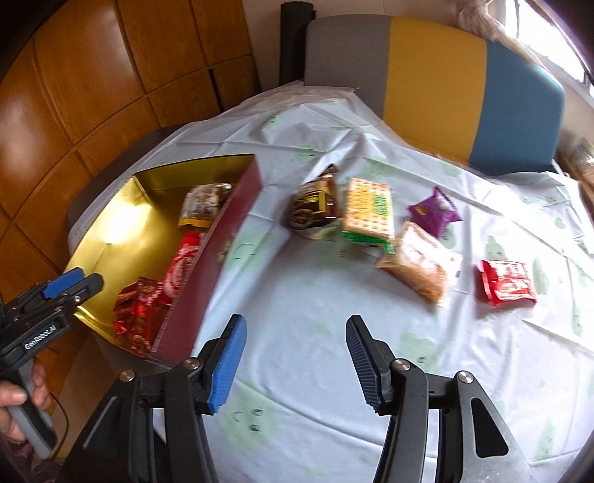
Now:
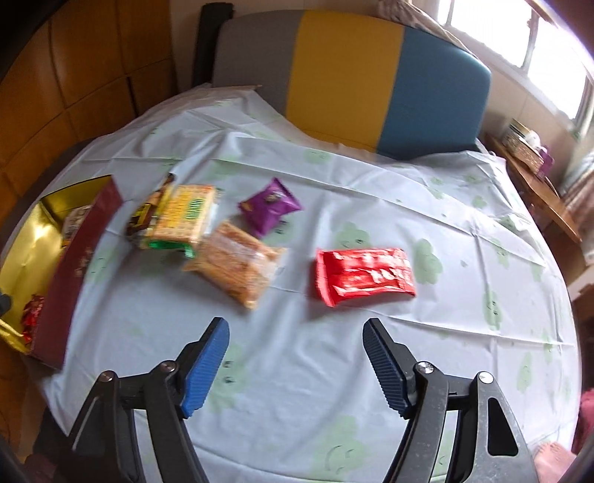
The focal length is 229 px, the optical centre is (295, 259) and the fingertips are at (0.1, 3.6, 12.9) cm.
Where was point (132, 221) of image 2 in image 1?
[307, 207]
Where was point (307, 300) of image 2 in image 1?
[475, 302]
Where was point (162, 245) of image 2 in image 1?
[355, 238]
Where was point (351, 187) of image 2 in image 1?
[485, 203]
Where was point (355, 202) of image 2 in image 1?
[491, 218]
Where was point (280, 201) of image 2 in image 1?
[449, 210]
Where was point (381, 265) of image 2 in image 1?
[518, 275]
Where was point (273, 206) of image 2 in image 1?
[444, 213]
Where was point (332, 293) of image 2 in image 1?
[493, 296]
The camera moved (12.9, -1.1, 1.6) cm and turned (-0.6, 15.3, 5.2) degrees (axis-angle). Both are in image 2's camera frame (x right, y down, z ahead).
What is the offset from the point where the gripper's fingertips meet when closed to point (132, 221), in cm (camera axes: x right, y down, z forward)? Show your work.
Match in image 1: (307, 207)
Lens distortion: too large to triangulate
Estimated depth ≈ 20.6 cm
Right of the camera ≈ -18.2 cm
Down from the camera ≈ -4.2 cm
Offset = (right, down, depth) - fingertips = (-18.2, -4.2, 20.6) - (0.1, 3.6, 12.9) = (-18.3, -7.8, 7.7) cm
Between the fingers? no
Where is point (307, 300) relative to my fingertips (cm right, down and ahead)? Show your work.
Match in image 1: (475, 302)
Lens distortion: too large to triangulate
Estimated depth ≈ 21.4 cm
Right of the camera = (x - centre x) · depth / focal length = (307 - 295) · 21.4 / 229 = 1.1 cm
Down from the camera = (y - centre y) · depth / focal length = (300 - 259) · 21.4 / 229 = 3.8 cm
Offset = (right, down, depth) - fingertips = (1.1, 3.8, 21.4) - (0.1, 3.6, 12.9) = (1.0, 0.2, 8.5) cm
Between the fingers? no
